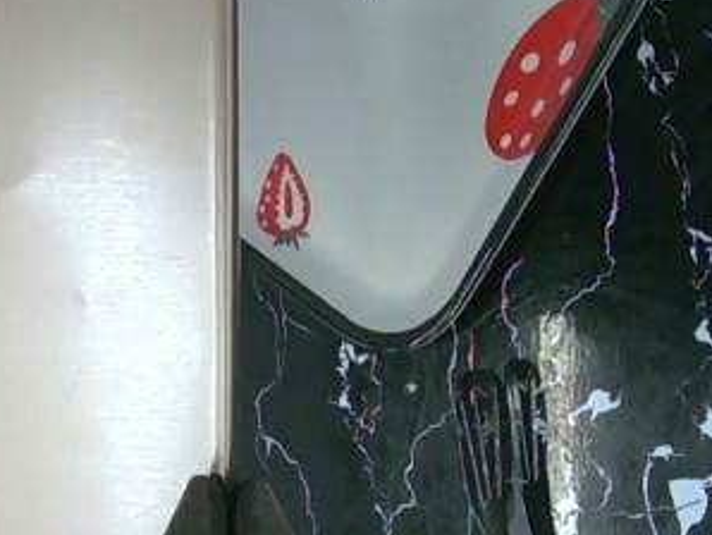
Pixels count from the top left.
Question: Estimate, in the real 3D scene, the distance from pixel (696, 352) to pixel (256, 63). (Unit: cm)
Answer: about 23.7 centimeters

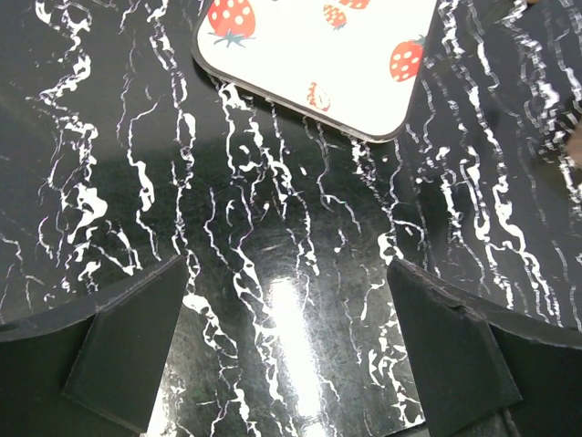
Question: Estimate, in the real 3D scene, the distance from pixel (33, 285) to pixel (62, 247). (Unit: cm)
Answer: about 4.1 centimeters

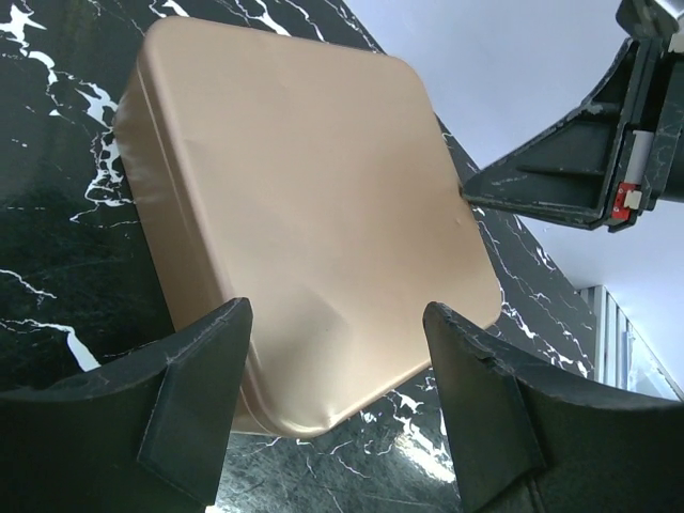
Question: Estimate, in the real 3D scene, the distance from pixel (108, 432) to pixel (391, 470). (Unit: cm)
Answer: about 23.4 centimeters

